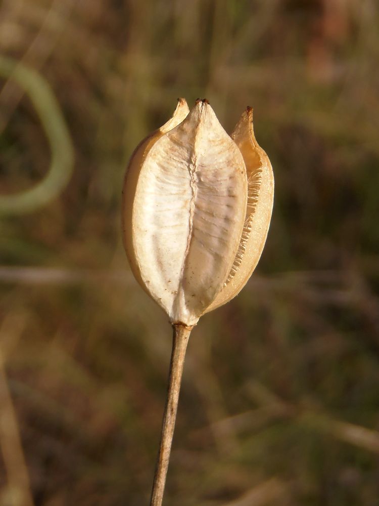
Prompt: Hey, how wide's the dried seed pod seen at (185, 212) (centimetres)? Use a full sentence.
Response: From the image, the width of the dried seed pod seen at (185, 212) is estimated at 2.1 cm.

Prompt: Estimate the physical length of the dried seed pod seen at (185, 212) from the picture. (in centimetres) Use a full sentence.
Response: The maximum extent of the dried seed pod seen at (185, 212) is roughly 3.9 cm.

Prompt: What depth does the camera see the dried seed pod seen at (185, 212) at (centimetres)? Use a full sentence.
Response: Relative to the camera, the dried seed pod seen at (185, 212) sits at a depth of 15.4 cm.

